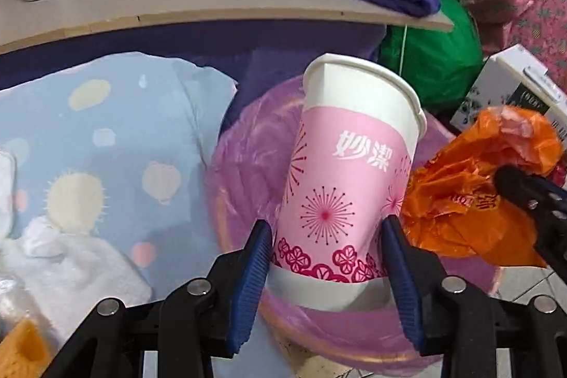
Vertical direction in the photo, the orange plastic bag near (454, 214) to the pink paper cup: up.
In the frame, the orange plastic bag near (454, 214) relative to the pink paper cup is on the right.
Pushing the orange plastic bag near (454, 214) to the pink paper cup moves it, in depth from the camera, closer
